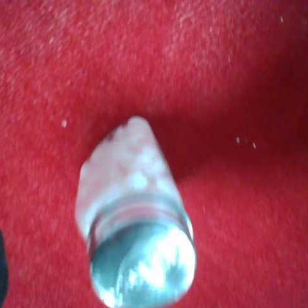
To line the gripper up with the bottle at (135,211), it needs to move 0.9 cm left.
